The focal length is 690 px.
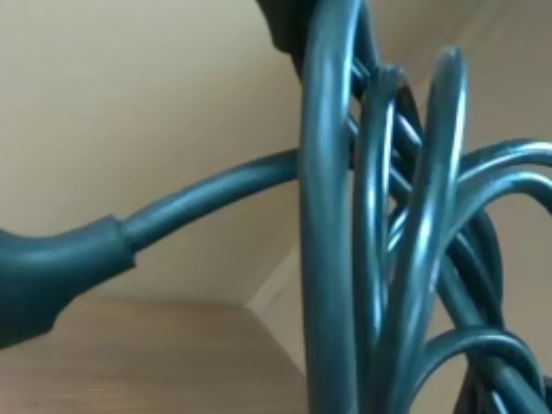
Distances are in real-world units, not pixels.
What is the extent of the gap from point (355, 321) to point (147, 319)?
82.2 cm

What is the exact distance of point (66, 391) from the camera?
0.685 meters

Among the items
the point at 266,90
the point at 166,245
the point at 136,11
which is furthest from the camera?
the point at 166,245

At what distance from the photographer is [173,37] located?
0.692 m

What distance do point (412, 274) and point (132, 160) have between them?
27.69 inches

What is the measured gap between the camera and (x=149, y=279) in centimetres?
90.3

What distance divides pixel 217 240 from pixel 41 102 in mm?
337

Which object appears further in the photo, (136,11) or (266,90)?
(266,90)

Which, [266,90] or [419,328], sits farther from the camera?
[266,90]

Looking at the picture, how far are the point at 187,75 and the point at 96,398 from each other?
338 millimetres

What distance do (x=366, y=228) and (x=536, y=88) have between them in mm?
848

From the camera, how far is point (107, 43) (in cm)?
65.5

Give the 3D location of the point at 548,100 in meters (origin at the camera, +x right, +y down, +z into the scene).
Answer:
(0.346, -0.135, 0.841)

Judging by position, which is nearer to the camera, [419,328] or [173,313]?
[419,328]

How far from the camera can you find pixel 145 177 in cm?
78.8

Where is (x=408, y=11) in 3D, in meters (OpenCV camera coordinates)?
(0.169, -0.246, 0.864)

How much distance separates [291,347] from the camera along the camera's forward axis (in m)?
1.027

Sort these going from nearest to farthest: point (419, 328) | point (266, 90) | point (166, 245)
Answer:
point (419, 328) < point (266, 90) < point (166, 245)

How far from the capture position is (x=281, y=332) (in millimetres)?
1042

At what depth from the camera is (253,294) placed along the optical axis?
1062 mm

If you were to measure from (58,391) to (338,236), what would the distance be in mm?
656

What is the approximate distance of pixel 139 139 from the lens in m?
0.747

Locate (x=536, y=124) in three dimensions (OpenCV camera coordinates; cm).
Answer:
(33.1, -10.6, 84.6)
